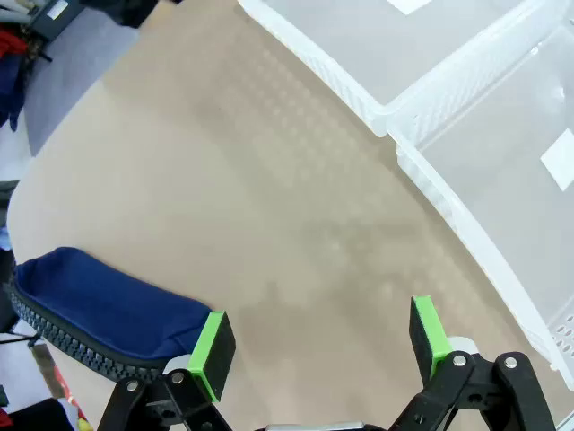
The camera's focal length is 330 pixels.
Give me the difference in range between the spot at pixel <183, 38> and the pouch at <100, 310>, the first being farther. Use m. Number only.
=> 0.072
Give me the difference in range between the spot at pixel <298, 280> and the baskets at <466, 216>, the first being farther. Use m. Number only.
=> 0.093
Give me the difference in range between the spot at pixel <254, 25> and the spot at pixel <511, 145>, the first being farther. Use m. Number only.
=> 0.065
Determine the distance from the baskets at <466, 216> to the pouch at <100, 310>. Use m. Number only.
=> 0.269
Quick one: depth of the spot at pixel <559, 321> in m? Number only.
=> 0.187
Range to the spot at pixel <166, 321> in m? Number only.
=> 0.233
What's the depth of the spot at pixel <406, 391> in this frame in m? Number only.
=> 0.219
